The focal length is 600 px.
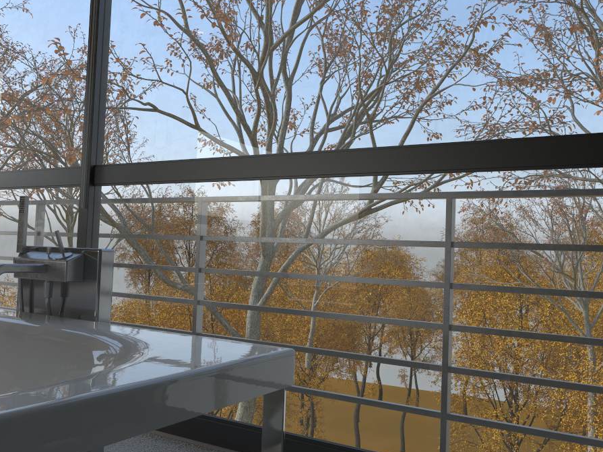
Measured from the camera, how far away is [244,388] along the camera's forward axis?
1212 mm

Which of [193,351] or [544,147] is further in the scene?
[544,147]

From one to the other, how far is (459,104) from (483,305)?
50.5 meters

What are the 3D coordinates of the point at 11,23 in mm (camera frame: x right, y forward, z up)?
(-2417, 4937, 1687)

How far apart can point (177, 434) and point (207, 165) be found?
1.05m

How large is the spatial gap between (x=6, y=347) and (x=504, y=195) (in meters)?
4.11

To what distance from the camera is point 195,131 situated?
13.0 ft

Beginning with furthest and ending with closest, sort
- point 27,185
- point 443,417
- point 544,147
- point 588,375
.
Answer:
1. point 588,375
2. point 443,417
3. point 27,185
4. point 544,147

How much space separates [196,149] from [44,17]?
6.70 feet

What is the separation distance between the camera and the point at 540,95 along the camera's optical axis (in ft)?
11.2

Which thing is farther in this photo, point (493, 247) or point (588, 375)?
point (588, 375)

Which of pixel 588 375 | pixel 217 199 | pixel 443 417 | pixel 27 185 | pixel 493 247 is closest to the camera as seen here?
pixel 27 185

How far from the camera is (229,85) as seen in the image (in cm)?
395

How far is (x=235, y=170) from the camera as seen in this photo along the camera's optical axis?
2.24 meters

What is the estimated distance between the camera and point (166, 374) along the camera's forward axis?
1047mm

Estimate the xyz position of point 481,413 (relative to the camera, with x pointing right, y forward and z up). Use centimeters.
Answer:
(1465, 4899, -1531)

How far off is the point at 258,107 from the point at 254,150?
1404 mm

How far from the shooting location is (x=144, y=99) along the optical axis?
419 cm

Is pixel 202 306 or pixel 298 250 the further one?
pixel 298 250

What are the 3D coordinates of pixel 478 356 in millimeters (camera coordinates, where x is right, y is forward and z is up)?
(14725, 50165, -10903)

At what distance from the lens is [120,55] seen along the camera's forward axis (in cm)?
431

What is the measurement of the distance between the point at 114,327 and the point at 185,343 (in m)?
0.34

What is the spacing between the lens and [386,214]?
3481mm
